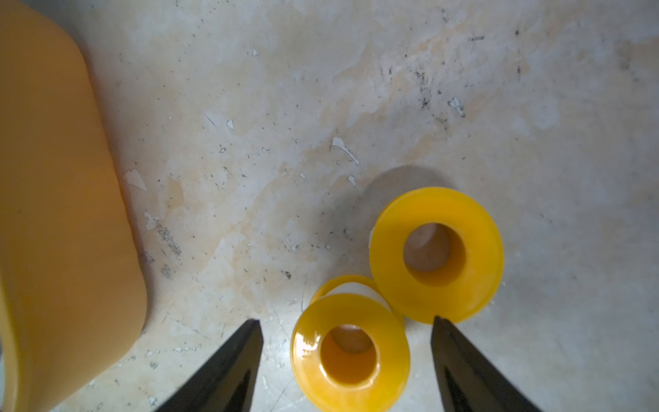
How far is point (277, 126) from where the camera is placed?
0.141 m

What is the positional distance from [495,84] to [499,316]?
11.4 cm

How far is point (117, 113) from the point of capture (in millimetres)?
159

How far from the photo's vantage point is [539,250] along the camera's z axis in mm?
119

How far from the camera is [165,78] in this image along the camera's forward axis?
15.3 centimetres

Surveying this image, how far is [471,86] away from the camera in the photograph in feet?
0.405

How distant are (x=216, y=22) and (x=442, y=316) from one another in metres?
0.203

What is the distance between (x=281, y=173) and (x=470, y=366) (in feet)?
0.395

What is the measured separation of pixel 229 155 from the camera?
0.146 meters

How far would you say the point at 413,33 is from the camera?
0.420 feet

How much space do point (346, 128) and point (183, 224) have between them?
0.121 m

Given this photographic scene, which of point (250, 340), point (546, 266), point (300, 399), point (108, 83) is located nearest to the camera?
point (250, 340)

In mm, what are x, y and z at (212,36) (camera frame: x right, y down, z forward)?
(-80, -98, 148)

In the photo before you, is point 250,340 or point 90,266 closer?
point 250,340

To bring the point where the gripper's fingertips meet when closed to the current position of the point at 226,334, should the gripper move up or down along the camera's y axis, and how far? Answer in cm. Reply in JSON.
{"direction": "down", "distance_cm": 2.9}

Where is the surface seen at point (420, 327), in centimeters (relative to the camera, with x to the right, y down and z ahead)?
(4.6, 6.6, 12.9)

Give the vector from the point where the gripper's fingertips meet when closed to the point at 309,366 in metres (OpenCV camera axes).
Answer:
(-0.013, 0.018, 0.008)

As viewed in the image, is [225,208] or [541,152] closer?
[541,152]

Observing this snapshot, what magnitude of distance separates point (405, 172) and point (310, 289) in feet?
0.278

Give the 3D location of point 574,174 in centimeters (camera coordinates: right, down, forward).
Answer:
(11.9, -1.2, 11.6)

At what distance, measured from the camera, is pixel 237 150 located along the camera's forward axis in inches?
5.72

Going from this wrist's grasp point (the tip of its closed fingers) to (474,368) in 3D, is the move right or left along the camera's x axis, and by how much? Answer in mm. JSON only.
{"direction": "right", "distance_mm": 39}

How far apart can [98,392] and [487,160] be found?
0.294 meters

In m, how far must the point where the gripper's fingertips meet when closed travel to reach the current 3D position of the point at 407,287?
0.035

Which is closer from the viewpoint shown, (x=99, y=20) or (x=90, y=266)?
(x=90, y=266)

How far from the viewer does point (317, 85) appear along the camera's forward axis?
0.137 m

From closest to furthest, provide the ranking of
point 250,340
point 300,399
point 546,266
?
point 250,340
point 546,266
point 300,399
